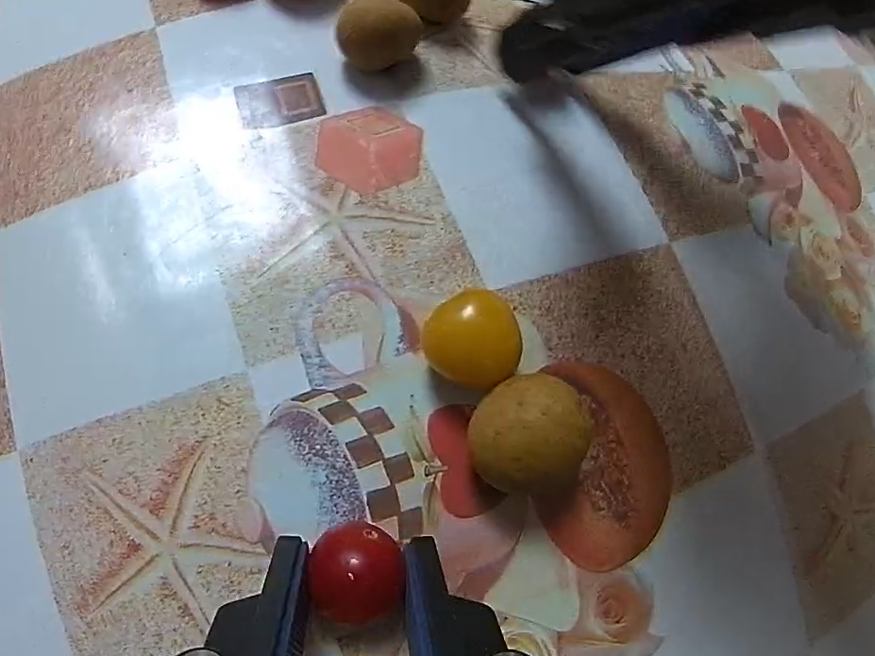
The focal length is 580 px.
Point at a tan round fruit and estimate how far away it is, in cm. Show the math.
Pixel: (531, 427)
Edge pixels: (468, 434), (592, 434)
Apparent size = 592 − 468 = 124 px
True size ≈ 2.6 cm
Distance = focal length × true size / apparent size = 580 × 2.6 / 124 = 12.2 cm
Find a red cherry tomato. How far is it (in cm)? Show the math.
Pixel: (353, 563)
Edge pixels: (355, 522), (355, 624)
Apparent size = 624 − 522 = 102 px
True size ≈ 2.1 cm
Distance = focal length × true size / apparent size = 580 × 2.1 / 102 = 11.9 cm
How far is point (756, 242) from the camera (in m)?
0.15
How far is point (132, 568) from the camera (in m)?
0.12
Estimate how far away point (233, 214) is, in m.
0.14
